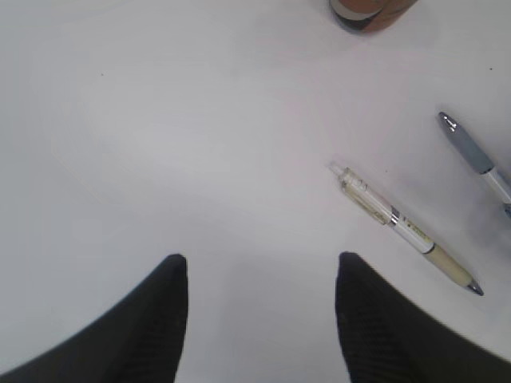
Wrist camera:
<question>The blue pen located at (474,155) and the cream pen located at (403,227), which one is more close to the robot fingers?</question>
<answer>The cream pen</answer>
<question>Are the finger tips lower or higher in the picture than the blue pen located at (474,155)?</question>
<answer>Lower</answer>
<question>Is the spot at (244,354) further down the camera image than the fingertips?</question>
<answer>Yes</answer>
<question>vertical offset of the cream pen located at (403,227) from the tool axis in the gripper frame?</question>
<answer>Down 2.4 inches</answer>
